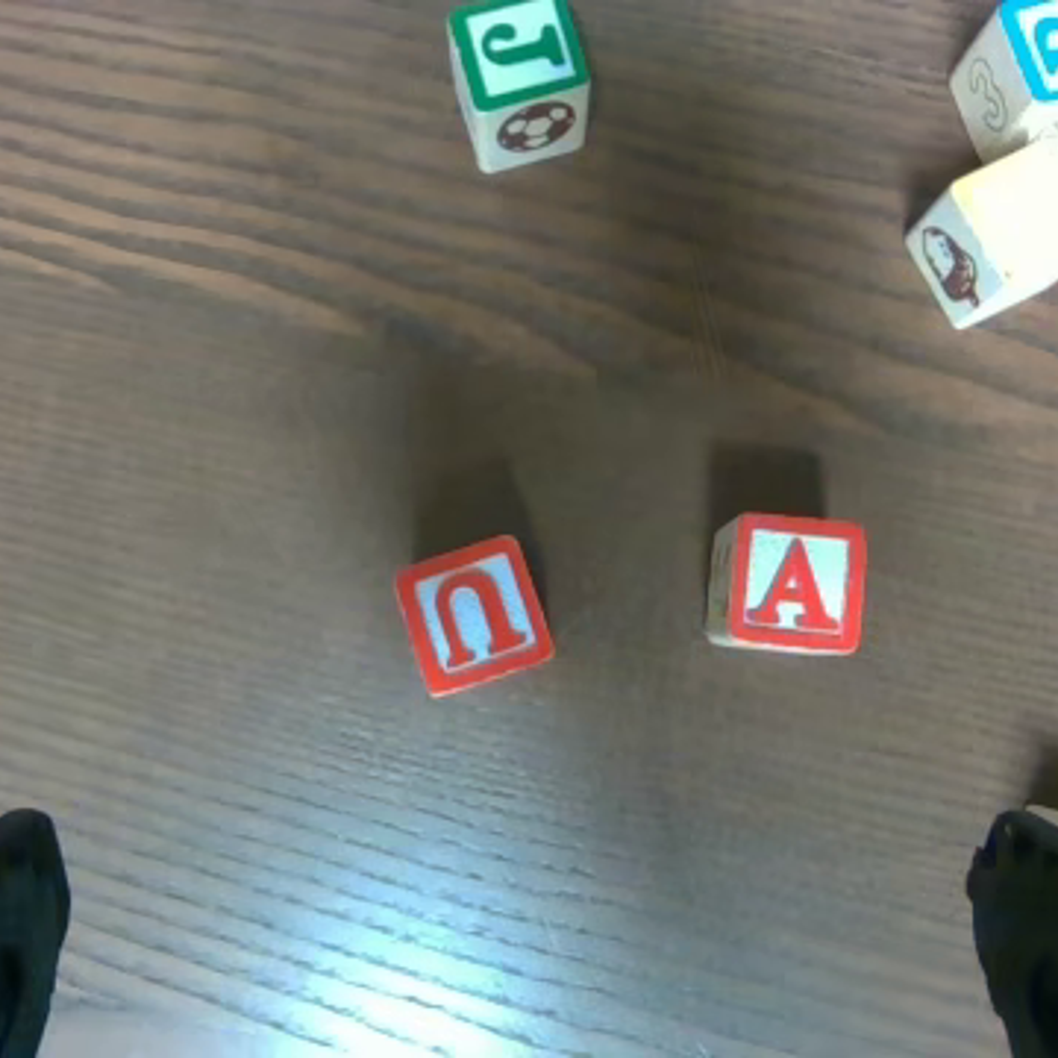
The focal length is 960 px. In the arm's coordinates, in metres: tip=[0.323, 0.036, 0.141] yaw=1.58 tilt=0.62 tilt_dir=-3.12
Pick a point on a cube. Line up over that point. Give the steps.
Cube: at (1015, 224)
Spot straight below the gripper: (507, 761)
Gap right in the image ~ 0.120 m
Gap up in the image ~ 0.129 m
Image right, in the arm's axes = (cos(yaw), sin(yaw)) = (cos(1.58), sin(1.58)) = (-0.009, 1.000)
Image up, in the arm's axes = (-sin(yaw), cos(yaw)) = (-1.000, -0.009)
Move = gap right * image right + gap up * image up = 0.120 * (-0.009, 1.000) + 0.129 * (-1.000, -0.009) = (-0.130, 0.119) m
Goal = tip + move = (0.323, 0.036) + (-0.130, 0.119) = (0.193, 0.155) m
Distance to move = sqrt((-0.130)**2 + 0.119**2) = 0.176 m
Lined up already (within 0.02 m)? 0.176 >= 0.02, so no
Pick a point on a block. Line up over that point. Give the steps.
Block: at (518, 60)
Spot straight below the gripper: (507, 761)
Gap right in the image ~ 0.001 m
Gap up in the image ~ 0.172 m
Image right, in the arm's axes = (cos(yaw), sin(yaw)) = (cos(1.58), sin(1.58)) = (-0.009, 1.000)
Image up, in the arm's axes = (-sin(yaw), cos(yaw)) = (-1.000, -0.009)
Move = gap right * image right + gap up * image up = 0.001 * (-0.009, 1.000) + 0.172 * (-1.000, -0.009) = (-0.172, -0.001) m
Goal = tip + move = (0.323, 0.036) + (-0.172, -0.001) = (0.151, 0.035) m
Distance to move = sqrt((-0.172)**2 + (-0.001)**2) = 0.172 m
Lined up already (within 0.02 m)? 0.172 >= 0.02, so no
